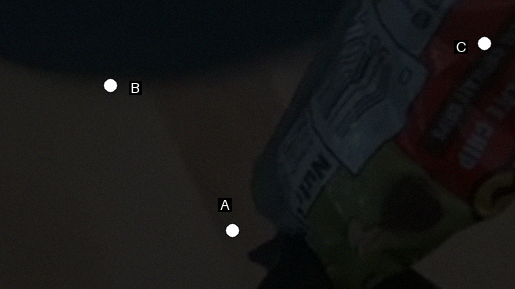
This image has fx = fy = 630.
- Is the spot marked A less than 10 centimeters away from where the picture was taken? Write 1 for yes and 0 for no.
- 0
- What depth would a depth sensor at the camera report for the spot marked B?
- The depth of the spot marked B is 27.2 centimeters.
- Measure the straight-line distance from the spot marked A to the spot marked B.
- The estimated distance from the spot marked B to the spot marked A is 8.2 centimeters.
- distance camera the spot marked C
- The camera sees the spot marked C at a depth of 7.9 centimeters.
